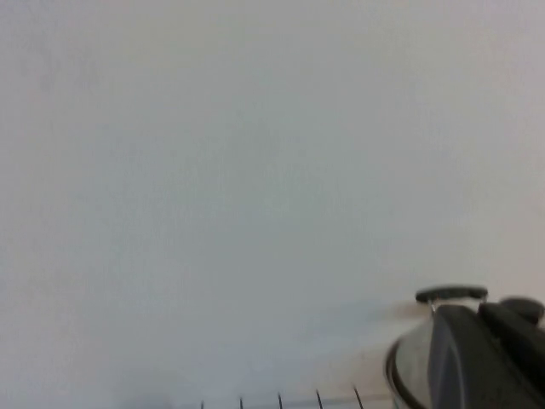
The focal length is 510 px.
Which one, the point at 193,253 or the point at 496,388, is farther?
the point at 193,253

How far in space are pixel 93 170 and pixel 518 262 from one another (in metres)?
0.524

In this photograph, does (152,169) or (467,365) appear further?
(152,169)

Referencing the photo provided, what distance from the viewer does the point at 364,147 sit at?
1.949 ft

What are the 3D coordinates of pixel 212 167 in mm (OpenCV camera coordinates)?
(-65, -50, 587)

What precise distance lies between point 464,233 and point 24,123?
1.714ft

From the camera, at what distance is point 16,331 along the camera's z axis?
619mm

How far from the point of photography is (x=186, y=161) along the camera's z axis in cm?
58.3

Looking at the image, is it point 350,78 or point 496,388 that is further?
point 350,78

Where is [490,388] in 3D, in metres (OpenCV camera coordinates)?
(0.033, 0.026, 0.077)

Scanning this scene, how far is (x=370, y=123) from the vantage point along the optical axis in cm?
58.7

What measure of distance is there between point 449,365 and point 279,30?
51.0 cm

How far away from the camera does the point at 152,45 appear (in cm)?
55.2

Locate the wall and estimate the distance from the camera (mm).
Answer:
[255,169], 591 mm

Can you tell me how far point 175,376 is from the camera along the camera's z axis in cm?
64.4

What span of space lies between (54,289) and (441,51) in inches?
20.47

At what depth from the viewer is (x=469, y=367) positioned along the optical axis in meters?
0.084

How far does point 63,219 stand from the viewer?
1.940ft
